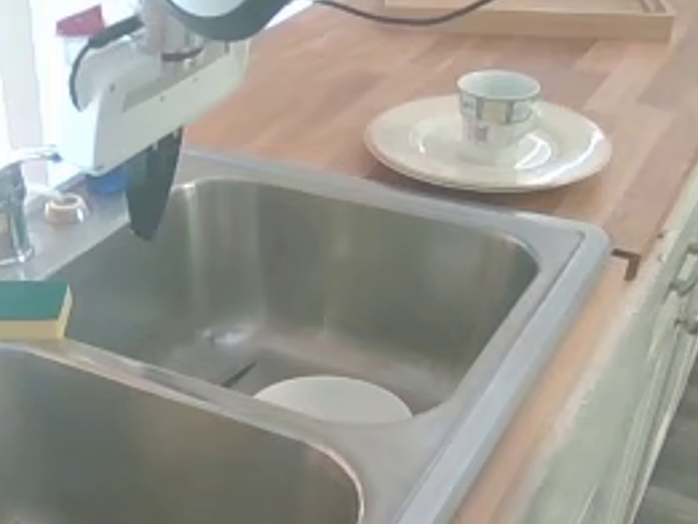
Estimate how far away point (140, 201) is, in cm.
83.2
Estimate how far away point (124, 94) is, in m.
0.72
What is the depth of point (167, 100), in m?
0.77
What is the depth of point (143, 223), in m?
0.85
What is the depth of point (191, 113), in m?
0.80
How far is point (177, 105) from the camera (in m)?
0.78
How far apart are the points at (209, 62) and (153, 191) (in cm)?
10.6
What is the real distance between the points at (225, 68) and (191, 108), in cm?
5.0
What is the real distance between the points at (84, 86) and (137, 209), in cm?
15.8
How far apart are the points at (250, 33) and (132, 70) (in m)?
0.14
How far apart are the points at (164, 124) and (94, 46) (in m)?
0.10
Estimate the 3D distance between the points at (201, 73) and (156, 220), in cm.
12.1
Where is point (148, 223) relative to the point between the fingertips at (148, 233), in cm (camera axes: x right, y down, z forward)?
0.1, -0.6, -2.0
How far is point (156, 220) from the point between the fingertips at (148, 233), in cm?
2.2
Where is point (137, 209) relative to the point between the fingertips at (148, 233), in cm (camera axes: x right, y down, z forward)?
-0.8, -1.6, -2.3
